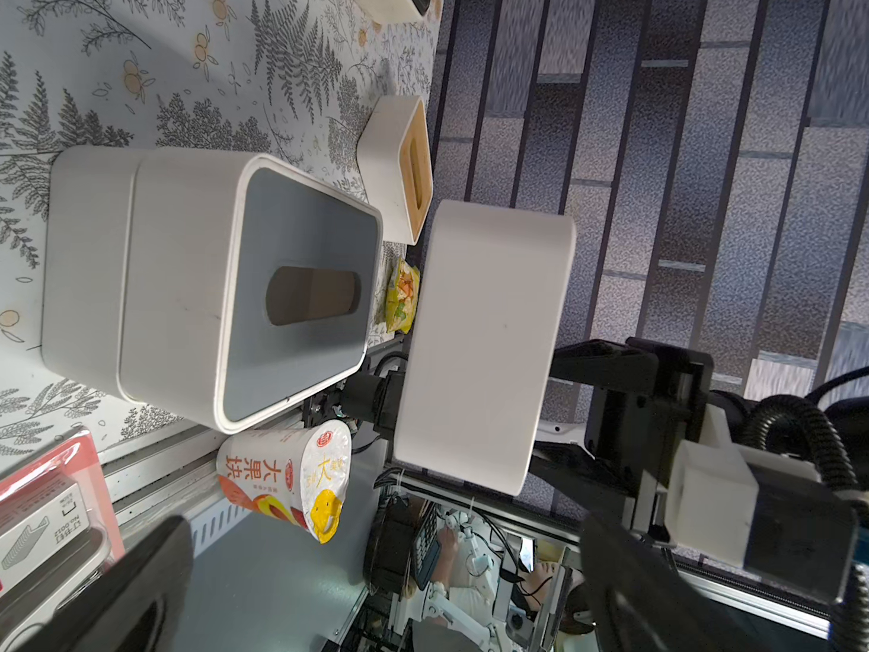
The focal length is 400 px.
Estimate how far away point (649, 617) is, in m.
0.072
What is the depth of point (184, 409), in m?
0.183
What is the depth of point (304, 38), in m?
0.386
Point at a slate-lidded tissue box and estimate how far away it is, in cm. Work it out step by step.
Position in the image: (211, 275)
Edges: (201, 422), (220, 151)
Apparent size = √((220 - 201)² + (422 - 151)²) = 272 px
True size ≈ 11.3 cm
Depth = focal length · true size / apparent size = 400 · 11.3 / 272 = 16.6 cm
